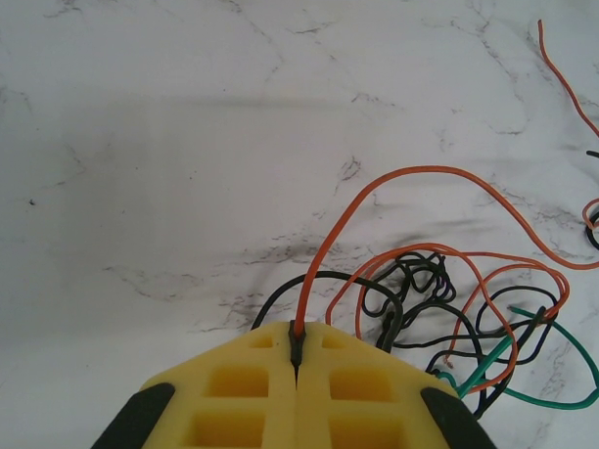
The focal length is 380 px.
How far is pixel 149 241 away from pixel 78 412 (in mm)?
69

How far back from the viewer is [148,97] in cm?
16.0

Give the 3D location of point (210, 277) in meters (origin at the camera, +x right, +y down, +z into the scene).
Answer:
(-0.037, 0.022, 0.161)

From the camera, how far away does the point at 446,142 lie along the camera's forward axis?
0.204m

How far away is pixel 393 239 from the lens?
0.189 metres

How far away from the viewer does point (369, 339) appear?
0.590 feet

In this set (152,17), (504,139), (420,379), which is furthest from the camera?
(504,139)

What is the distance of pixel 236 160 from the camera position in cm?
16.9

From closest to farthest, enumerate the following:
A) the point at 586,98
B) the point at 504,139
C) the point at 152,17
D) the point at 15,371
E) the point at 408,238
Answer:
the point at 15,371
the point at 152,17
the point at 408,238
the point at 504,139
the point at 586,98

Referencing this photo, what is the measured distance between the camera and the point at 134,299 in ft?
0.494

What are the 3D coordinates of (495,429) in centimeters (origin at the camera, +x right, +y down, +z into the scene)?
(10.2, 10.6, 19.6)

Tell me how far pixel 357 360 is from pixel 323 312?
10.2cm

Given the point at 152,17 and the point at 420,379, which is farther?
the point at 152,17

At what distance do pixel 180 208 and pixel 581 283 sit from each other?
229 mm

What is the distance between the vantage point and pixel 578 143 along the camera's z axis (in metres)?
0.234

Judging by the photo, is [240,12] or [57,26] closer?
[57,26]

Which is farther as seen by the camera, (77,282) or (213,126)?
(213,126)

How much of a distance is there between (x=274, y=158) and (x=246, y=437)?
0.425ft

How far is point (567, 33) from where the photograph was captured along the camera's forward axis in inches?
9.48

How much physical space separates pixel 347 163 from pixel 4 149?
14.2 centimetres

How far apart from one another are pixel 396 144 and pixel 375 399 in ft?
0.485

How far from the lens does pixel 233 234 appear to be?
0.542ft

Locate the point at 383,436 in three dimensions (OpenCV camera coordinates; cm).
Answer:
(1.4, 3.4, 6.1)
